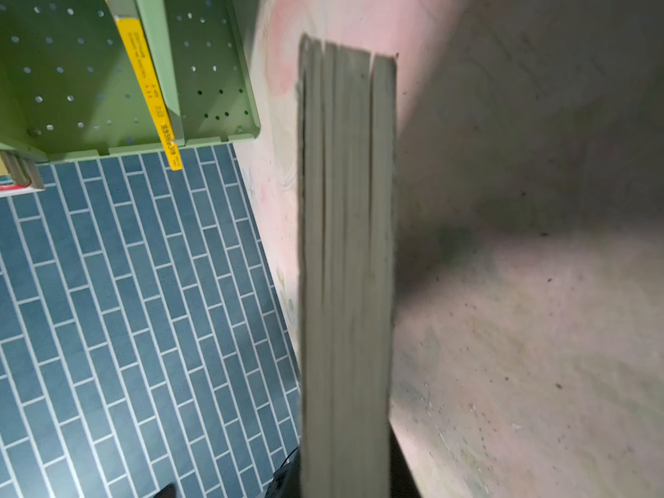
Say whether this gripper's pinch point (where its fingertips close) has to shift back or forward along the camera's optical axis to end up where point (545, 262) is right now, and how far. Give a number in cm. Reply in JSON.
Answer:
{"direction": "forward", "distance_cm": 2.8}

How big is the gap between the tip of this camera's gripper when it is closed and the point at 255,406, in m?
0.761

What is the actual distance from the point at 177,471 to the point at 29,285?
50.2 cm

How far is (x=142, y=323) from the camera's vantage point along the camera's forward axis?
0.676 metres

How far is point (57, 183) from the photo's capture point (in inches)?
25.56

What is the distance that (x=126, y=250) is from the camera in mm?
681

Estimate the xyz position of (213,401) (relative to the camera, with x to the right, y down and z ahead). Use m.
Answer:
(-0.296, 0.360, 0.710)

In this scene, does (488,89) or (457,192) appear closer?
(488,89)

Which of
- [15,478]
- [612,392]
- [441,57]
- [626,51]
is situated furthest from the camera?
[15,478]

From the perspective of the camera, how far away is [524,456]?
0.154m

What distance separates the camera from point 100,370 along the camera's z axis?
0.638 m

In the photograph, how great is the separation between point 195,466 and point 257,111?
0.765m

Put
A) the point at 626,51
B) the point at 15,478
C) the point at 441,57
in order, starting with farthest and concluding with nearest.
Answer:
the point at 15,478 → the point at 441,57 → the point at 626,51

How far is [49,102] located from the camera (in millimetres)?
366

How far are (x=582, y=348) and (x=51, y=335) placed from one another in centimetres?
87.2

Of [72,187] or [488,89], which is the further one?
[72,187]

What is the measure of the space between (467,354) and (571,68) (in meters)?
0.147

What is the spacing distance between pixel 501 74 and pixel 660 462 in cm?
15.6

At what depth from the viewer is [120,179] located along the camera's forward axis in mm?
691

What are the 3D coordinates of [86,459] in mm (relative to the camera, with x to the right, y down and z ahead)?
(-527, 423, 612)

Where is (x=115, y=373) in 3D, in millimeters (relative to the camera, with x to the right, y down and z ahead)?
(-486, 263, 648)

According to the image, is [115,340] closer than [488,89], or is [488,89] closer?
[488,89]

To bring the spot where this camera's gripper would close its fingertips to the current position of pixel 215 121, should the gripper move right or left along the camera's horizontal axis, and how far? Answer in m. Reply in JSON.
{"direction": "left", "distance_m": 0.180}

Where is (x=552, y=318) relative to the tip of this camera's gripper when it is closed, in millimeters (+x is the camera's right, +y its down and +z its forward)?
(97, -24, 30)

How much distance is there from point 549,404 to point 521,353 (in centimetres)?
2.5

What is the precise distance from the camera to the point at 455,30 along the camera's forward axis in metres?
0.133

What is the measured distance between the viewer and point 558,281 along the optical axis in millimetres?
117
